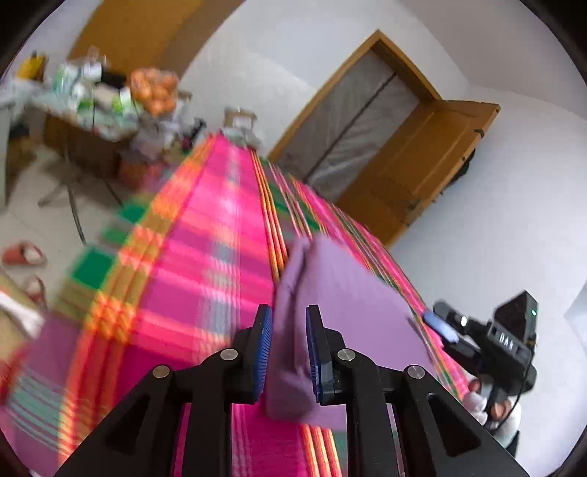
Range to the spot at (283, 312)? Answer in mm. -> 192mm
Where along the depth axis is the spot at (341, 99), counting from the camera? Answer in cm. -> 165.0cm
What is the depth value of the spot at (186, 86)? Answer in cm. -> 122.6cm
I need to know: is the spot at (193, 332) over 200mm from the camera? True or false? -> False
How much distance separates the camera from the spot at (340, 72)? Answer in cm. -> 129.4cm
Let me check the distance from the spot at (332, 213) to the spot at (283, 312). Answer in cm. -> 51.4cm
